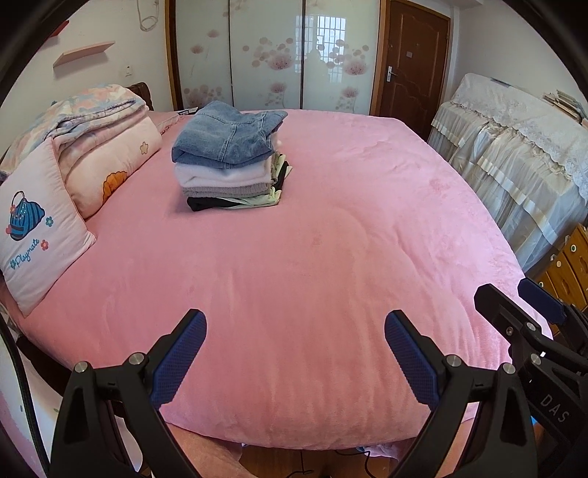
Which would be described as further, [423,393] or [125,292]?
[125,292]

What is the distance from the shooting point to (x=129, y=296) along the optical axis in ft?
1.245

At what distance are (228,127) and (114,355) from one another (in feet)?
2.036

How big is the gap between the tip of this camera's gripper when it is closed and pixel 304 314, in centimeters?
25.4

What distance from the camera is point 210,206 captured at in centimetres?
58.6

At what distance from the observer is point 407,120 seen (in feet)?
7.444

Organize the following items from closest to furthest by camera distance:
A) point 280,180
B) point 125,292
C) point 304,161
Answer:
point 125,292
point 280,180
point 304,161

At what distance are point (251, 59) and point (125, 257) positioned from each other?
6.766ft

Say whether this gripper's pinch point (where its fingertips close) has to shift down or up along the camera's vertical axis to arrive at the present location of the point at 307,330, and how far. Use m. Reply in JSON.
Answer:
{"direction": "down", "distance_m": 0.096}

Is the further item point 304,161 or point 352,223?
point 304,161

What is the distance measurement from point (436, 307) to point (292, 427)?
336 millimetres

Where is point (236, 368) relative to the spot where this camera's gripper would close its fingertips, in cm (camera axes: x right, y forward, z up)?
(-8.5, 17.5, -14.7)

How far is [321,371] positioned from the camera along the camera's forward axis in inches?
11.97

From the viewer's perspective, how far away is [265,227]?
20.65 inches

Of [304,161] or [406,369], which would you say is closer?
[406,369]

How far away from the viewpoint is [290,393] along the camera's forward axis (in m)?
0.283

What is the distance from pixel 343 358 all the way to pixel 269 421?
150 mm

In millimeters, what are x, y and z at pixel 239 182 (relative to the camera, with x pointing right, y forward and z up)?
(-132, 538, 169)

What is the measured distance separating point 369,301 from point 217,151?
0.467 m

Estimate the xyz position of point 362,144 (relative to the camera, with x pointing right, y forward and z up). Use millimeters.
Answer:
(321, 917, 479)

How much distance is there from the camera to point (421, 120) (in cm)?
222.1

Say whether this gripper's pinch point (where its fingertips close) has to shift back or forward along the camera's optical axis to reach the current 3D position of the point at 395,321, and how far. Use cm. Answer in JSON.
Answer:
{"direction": "back", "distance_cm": 3.4}

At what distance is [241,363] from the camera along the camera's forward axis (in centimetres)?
31.1

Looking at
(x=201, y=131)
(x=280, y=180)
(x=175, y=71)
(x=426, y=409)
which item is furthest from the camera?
(x=175, y=71)

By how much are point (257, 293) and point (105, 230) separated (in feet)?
1.795

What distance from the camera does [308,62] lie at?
1.522m

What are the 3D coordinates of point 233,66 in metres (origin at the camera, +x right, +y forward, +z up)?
(-0.553, 1.559, 1.736)
